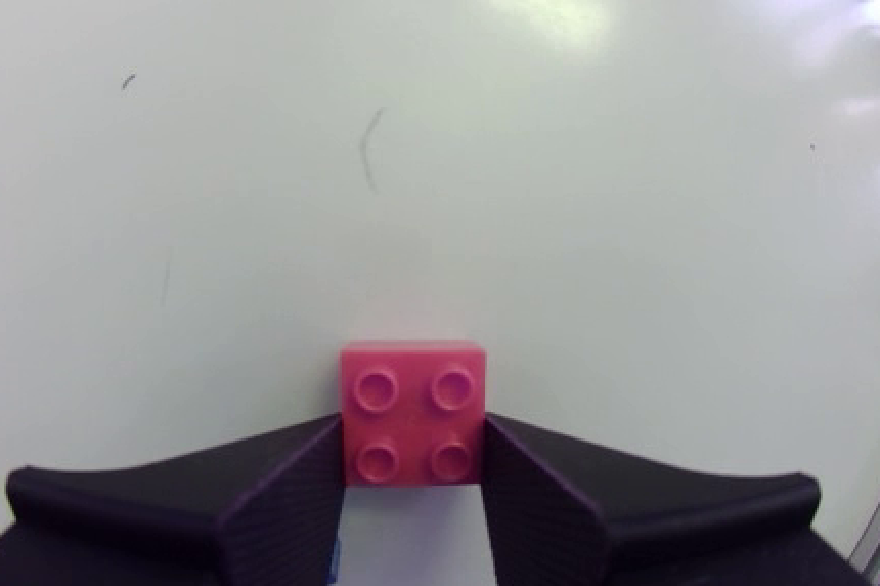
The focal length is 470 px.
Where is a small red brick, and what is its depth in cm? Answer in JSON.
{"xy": [416, 394], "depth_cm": 9.8}
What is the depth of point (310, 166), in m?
0.115
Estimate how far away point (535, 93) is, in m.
0.117
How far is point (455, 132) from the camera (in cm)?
11.7
